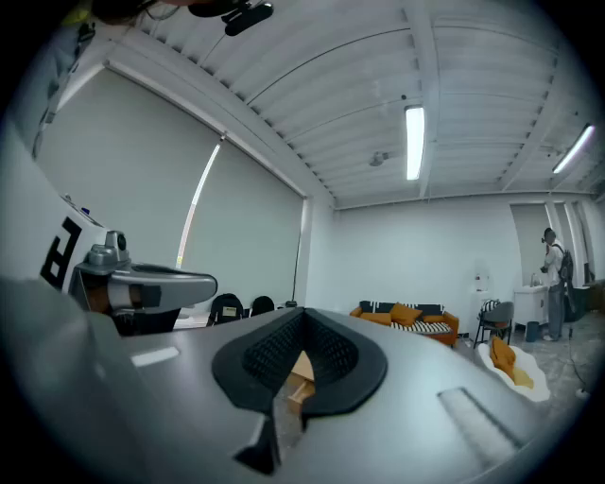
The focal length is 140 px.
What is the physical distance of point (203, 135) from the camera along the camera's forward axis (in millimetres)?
1170

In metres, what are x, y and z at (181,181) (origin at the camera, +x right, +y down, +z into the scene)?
(-1.172, -0.559, 1.051)

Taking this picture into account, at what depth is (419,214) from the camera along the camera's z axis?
245.5cm

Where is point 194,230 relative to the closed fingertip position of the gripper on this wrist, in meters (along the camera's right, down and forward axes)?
(-1.058, -0.145, 1.062)

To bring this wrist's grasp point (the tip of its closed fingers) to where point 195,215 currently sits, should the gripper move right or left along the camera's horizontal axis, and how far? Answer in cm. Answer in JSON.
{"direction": "left", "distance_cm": 106.1}

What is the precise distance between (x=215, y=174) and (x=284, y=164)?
101.0cm

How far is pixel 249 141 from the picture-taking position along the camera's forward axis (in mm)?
1534

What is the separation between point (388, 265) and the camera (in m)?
2.600

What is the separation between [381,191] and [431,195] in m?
1.057

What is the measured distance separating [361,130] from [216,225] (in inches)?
82.98

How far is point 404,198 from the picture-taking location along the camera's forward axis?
100.66 inches

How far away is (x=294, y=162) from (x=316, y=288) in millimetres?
2208

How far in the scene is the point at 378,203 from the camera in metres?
2.861

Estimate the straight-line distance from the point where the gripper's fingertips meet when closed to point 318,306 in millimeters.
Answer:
2767

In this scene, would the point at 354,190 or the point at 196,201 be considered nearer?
the point at 196,201

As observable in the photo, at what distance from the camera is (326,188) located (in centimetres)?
296.4

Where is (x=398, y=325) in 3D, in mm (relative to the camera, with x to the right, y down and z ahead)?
(1475, 1361, 1816)

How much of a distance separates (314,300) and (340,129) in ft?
8.912

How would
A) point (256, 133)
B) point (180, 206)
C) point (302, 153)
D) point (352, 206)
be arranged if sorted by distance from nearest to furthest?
point (180, 206)
point (256, 133)
point (302, 153)
point (352, 206)

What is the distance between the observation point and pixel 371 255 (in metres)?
2.834

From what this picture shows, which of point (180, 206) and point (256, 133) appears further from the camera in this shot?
point (256, 133)

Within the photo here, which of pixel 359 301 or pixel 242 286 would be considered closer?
pixel 242 286

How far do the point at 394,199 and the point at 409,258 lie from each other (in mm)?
1252

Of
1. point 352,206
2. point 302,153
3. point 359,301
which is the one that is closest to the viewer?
point 302,153

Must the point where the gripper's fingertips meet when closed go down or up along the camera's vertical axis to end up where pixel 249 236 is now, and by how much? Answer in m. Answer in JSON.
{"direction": "up", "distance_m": 0.089}

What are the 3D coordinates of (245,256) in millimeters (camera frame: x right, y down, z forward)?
(-728, 207, 1654)

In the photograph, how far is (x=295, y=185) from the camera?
8.072 feet
